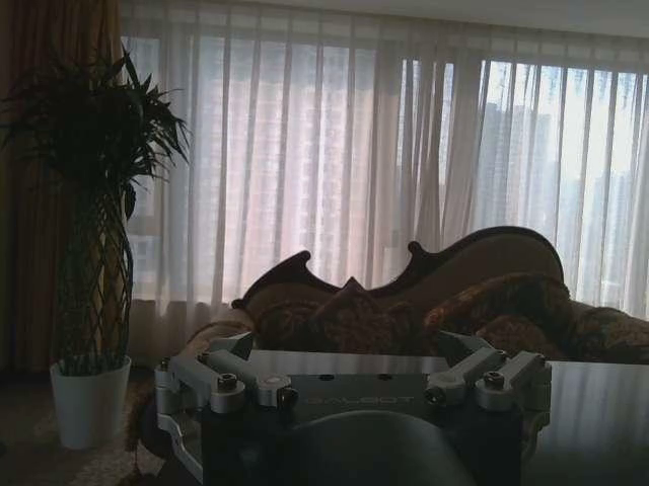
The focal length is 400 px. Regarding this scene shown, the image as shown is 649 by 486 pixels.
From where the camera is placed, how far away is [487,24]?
258.7cm

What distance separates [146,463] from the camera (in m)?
1.53

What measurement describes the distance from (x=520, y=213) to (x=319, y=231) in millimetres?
1369

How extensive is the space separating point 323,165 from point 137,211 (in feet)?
4.03

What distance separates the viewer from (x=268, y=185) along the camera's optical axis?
2.56 meters

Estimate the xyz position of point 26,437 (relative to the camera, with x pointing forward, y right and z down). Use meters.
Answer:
(1.819, -1.380, 0.874)

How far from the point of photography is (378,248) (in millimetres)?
2632

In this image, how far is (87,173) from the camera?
170.7 cm

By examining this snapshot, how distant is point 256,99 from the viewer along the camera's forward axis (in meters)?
2.51

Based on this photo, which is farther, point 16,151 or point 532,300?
point 16,151

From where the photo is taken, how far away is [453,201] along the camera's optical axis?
2661 mm

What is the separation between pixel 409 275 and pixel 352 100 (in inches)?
48.40

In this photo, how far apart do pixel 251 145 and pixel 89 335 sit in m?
1.41

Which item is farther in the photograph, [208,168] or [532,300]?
[208,168]

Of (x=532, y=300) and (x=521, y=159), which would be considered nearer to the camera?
(x=532, y=300)

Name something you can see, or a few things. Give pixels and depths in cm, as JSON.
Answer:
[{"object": "table", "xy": [598, 406], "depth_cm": 59.6}]

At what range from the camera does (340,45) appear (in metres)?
2.52

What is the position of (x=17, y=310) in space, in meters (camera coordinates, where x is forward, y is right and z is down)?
(2.324, -1.819, 0.366)
